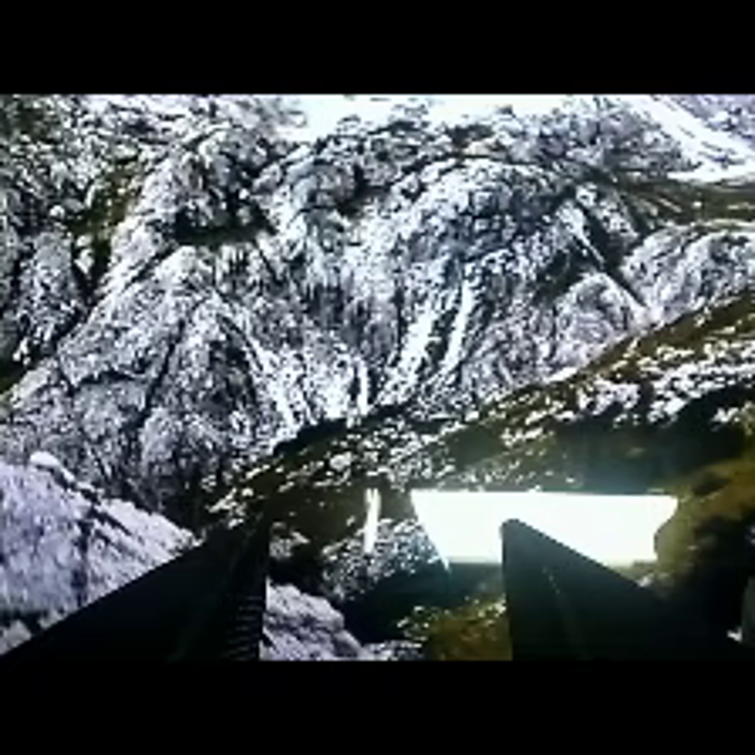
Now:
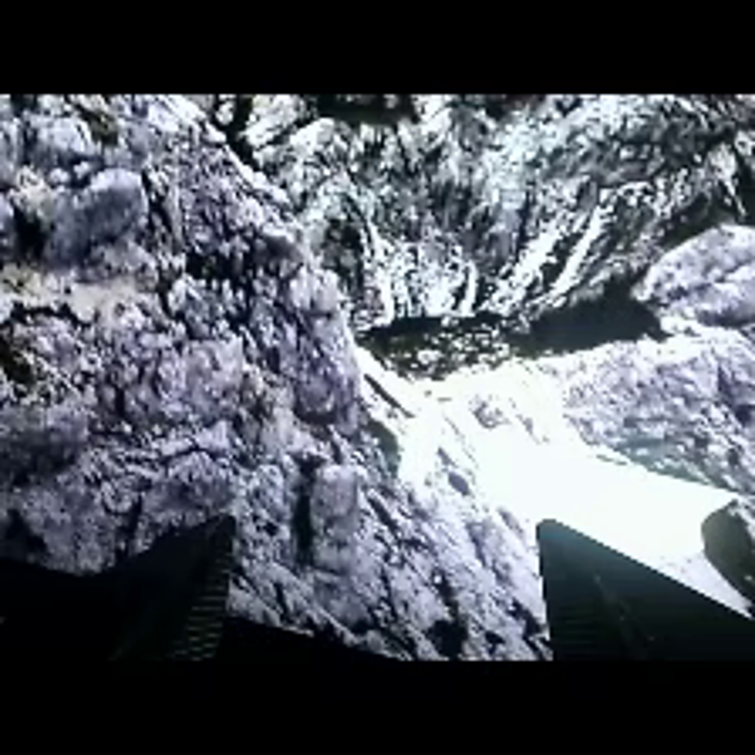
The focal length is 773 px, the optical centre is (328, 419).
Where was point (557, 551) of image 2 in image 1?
on the gripper
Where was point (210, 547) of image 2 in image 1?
on the gripper
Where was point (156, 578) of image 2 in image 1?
on the gripper
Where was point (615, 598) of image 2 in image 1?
on the gripper
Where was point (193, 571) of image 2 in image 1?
on the gripper
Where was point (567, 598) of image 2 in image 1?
on the gripper
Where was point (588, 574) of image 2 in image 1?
on the gripper
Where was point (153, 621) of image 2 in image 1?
on the gripper
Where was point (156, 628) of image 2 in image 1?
on the gripper
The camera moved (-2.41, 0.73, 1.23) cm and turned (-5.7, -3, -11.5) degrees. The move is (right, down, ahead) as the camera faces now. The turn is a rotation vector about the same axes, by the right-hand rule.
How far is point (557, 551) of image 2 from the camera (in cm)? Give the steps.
Match in image 1: it moves with the camera, so can't triangulate
Depth by eye ≈ 15.2 cm
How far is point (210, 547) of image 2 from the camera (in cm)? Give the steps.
Match in image 1: it moves with the camera, so can't triangulate
Depth by eye ≈ 14.9 cm
